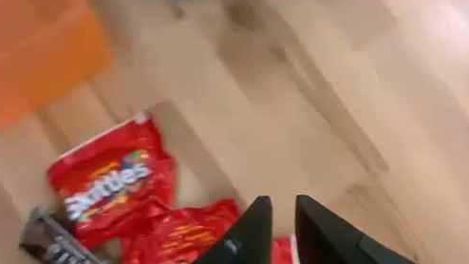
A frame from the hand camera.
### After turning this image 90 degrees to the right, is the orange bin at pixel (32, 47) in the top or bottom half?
top

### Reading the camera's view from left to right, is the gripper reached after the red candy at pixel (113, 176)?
yes

